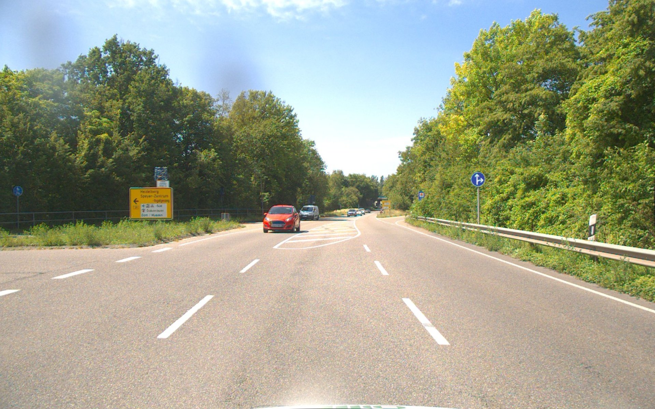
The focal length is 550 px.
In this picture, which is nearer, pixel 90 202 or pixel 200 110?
pixel 90 202

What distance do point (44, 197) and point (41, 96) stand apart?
7.68 metres

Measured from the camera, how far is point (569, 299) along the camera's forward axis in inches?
352

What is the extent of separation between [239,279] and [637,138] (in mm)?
13050

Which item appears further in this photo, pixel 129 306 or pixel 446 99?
pixel 446 99

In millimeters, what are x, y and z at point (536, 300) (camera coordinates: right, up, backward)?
(3281, -1520, -8878)

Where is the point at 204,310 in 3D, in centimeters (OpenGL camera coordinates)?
(-178, -145, -767)

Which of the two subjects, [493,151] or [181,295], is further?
[493,151]

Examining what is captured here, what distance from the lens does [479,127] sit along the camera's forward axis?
35.1m

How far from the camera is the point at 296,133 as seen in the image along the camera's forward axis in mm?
70696

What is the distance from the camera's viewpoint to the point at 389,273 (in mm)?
12030

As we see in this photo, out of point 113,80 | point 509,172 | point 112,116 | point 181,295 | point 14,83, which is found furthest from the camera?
point 113,80

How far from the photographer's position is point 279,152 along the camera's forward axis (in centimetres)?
7203

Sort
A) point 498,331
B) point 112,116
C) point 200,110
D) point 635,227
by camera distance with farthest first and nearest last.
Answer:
point 200,110 → point 112,116 → point 635,227 → point 498,331

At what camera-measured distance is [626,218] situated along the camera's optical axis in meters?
14.1

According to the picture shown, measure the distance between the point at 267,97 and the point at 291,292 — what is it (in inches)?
2503

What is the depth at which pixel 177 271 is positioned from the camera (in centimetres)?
1221

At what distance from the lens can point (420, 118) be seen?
56.8m

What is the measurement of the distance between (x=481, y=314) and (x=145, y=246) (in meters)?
14.3

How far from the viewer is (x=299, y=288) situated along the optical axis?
977 cm

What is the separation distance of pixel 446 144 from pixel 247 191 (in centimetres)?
2799

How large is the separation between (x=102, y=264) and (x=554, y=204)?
1591cm

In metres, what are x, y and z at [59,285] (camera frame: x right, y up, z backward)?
(-4.95, -1.46, -9.95)
